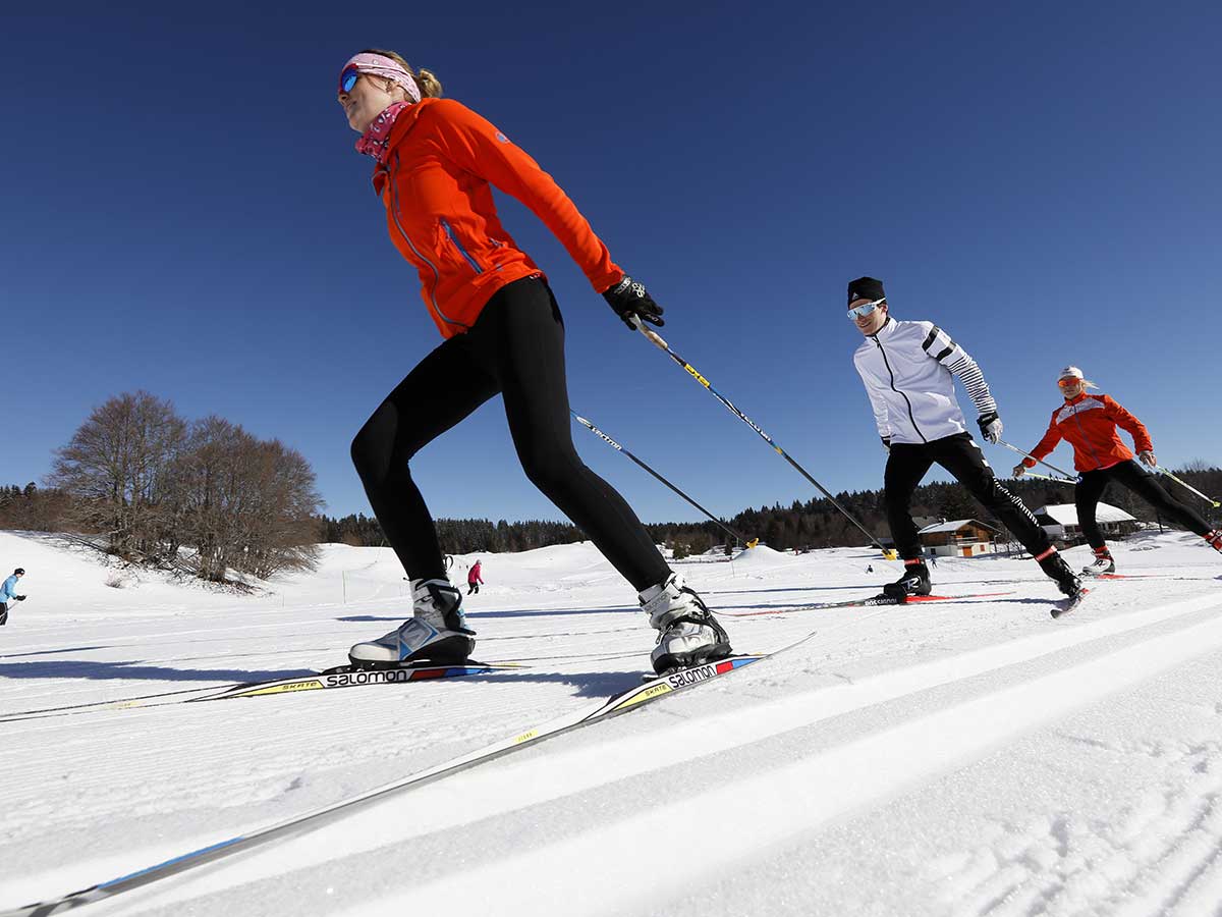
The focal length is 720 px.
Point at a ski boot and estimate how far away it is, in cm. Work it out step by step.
Location: (422, 632)
Edge pixels: (356, 667), (460, 610)
Apparent span = sqrt((460 - 356)^2 + (667 - 610)^2) = 119 px
Real span ≈ 29.9 cm
Distance = focal length * real span / apparent span = 720 * 29.9 / 119 = 180.9 cm
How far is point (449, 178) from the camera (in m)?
1.784
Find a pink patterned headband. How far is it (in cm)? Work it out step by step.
Location: (383, 71)
Edge pixels: (348, 59), (420, 87)
Apparent span = sqrt((420 - 348)^2 + (87 - 59)^2) = 77 px
Real span ≈ 20.4 cm
Distance = focal length * real span / apparent span = 720 * 20.4 / 77 = 190.8 cm
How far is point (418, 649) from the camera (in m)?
1.786
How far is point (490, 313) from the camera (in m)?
1.720
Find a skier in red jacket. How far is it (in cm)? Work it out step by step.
Location: (490, 354)
Edge pixels: (397, 55), (661, 671)
Apparent span = sqrt((661 - 397)^2 + (671 - 55)^2) = 670 px
Real span ≈ 165.1 cm
Distance = focal length * real span / apparent span = 720 * 165.1 / 670 = 177.4 cm
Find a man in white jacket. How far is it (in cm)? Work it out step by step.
Location: (934, 432)
Edge pixels: (861, 277), (1068, 595)
Apparent span = sqrt((1068 - 861)^2 + (595 - 277)^2) = 379 px
Real span ≈ 173.2 cm
Distance = focal length * real span / apparent span = 720 * 173.2 / 379 = 329.0 cm
